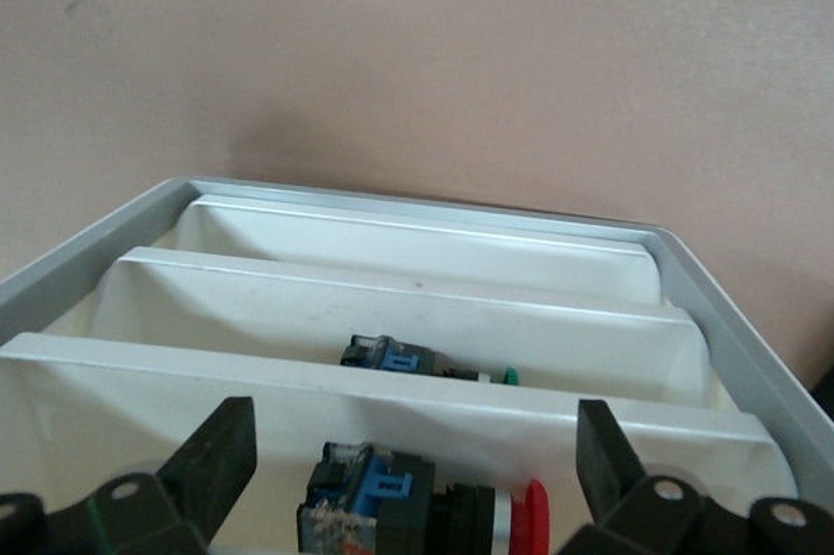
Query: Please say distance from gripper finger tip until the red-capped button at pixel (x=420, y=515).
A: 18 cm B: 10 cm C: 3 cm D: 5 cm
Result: C
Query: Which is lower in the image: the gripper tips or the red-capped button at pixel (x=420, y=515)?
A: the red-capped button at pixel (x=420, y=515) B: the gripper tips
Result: A
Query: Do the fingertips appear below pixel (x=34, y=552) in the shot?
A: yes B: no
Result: B
